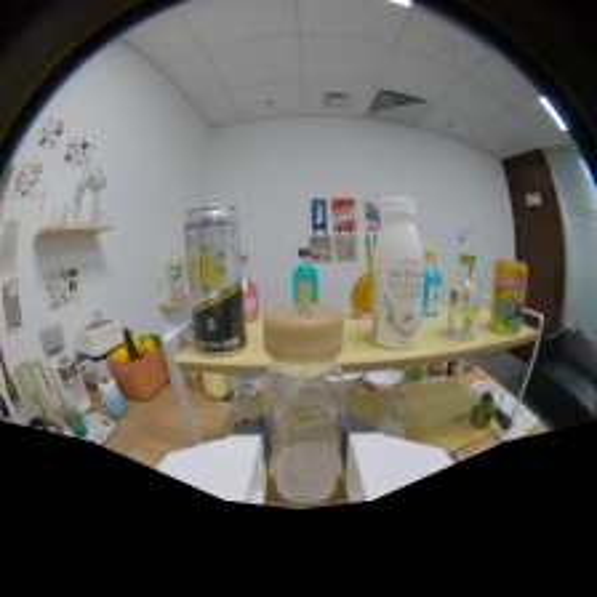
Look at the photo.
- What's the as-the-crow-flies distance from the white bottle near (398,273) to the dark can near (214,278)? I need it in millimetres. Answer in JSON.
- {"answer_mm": 165}
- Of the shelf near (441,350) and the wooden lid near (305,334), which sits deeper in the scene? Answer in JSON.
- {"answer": "shelf"}
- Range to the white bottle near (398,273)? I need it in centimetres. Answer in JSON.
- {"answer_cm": 19.6}
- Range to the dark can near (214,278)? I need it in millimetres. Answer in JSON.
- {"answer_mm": 198}
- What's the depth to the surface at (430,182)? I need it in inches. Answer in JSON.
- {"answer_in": 71.7}
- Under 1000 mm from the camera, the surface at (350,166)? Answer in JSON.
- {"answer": false}
